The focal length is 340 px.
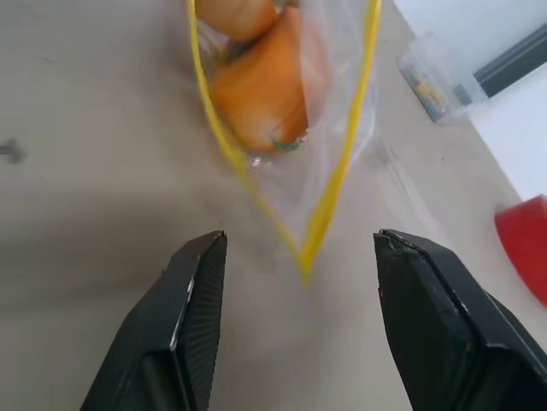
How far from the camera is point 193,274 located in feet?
0.24

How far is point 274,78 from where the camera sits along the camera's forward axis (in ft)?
0.42

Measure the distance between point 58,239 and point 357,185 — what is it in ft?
0.53

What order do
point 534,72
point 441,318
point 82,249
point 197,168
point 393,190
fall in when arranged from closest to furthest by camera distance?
point 441,318 < point 82,249 < point 197,168 < point 393,190 < point 534,72

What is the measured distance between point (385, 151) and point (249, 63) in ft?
0.51

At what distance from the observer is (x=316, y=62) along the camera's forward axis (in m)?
0.13

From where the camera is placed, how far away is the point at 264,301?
0.366 feet

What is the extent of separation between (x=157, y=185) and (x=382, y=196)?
153mm

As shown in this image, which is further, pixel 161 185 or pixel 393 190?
pixel 393 190

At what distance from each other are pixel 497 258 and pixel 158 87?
332 mm

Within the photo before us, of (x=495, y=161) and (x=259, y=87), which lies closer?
(x=259, y=87)

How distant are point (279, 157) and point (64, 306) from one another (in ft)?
0.35

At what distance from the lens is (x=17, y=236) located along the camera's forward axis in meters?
0.08

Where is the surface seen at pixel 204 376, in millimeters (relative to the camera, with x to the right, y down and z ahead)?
(-13, 36, 70)

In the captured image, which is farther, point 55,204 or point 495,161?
point 495,161

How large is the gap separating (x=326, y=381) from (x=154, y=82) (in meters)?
0.13

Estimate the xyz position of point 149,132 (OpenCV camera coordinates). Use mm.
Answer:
(-43, -27, 122)

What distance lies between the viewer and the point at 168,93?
13.8 centimetres

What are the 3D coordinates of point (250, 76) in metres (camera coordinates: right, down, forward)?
(-0.007, -0.050, 0.131)

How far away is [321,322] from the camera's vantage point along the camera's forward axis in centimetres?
11.9

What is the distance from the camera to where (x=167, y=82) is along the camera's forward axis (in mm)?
140

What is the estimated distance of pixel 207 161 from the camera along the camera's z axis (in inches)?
5.24

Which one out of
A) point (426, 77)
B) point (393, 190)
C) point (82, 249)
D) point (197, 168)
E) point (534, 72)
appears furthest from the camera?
point (534, 72)
